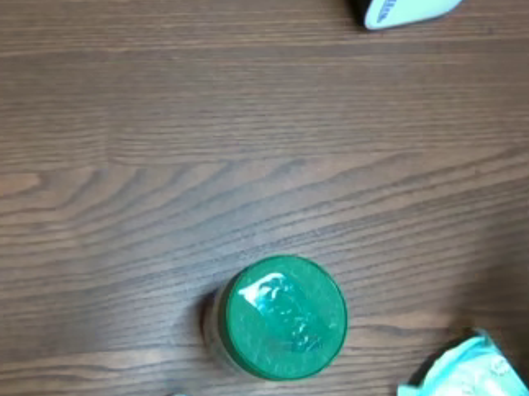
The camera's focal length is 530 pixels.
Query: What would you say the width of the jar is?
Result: 0.068m
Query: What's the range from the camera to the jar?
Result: 0.270m
